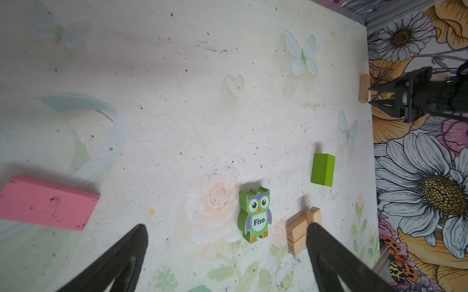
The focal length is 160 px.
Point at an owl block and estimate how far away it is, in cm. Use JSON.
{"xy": [254, 219], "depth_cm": 24.6}
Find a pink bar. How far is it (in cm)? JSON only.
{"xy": [39, 202], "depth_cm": 13.4}
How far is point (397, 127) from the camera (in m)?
0.54
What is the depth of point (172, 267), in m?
0.20
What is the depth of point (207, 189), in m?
0.23
